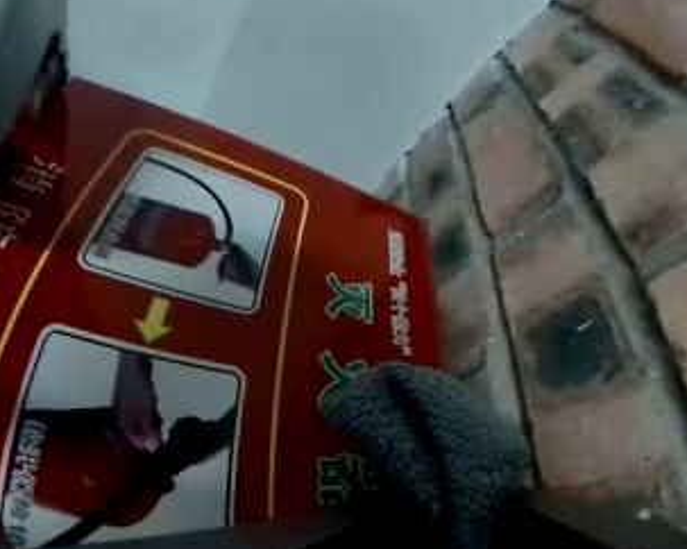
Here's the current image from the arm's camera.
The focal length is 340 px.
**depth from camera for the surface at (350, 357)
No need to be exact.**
13 cm

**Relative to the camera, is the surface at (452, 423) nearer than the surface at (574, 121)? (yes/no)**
Yes

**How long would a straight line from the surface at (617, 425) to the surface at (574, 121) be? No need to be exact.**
14 cm

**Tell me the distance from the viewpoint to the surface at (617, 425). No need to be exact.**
8 cm

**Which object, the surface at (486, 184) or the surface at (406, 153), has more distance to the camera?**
The surface at (406, 153)

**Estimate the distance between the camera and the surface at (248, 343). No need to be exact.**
12 cm

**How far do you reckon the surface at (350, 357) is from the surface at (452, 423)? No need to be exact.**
5 cm

